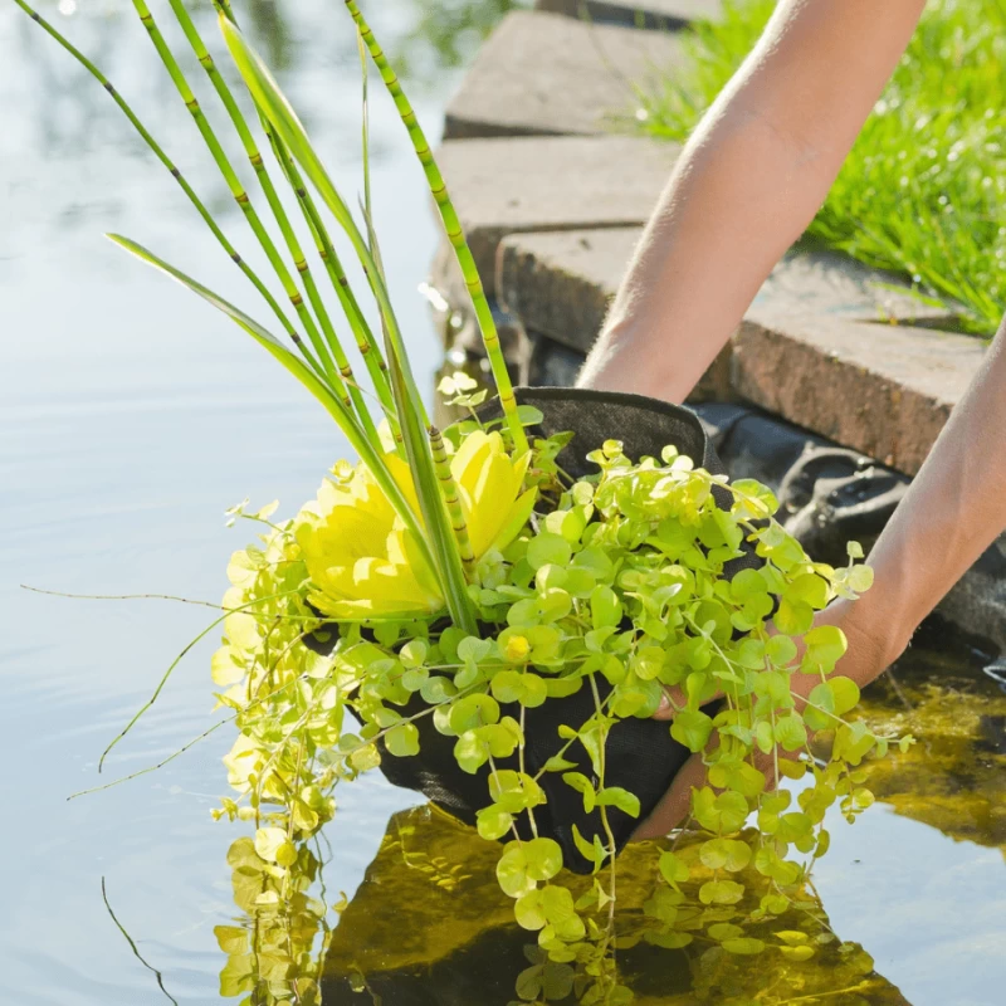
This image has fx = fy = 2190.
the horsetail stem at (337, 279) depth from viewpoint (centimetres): 116
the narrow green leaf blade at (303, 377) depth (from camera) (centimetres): 116
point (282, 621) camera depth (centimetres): 122
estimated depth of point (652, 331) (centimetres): 137
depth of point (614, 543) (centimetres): 118
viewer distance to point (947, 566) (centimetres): 128
